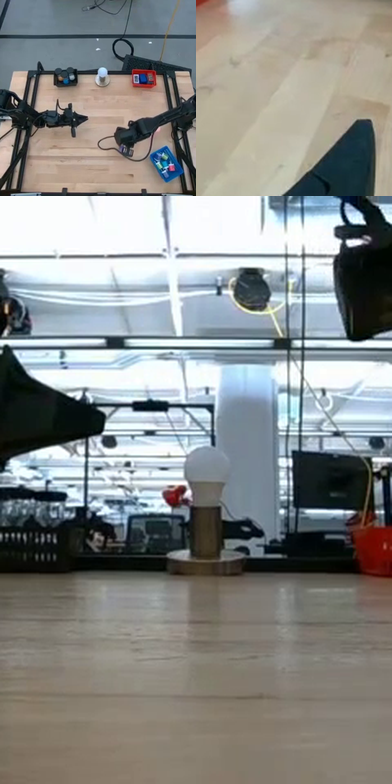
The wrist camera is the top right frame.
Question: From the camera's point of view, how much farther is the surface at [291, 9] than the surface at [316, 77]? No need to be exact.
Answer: 14 cm

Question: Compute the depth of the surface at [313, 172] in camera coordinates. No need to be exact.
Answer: 8 cm

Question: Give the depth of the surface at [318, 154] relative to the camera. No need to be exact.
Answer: 29 cm

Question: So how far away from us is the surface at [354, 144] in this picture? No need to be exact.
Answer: 9 cm

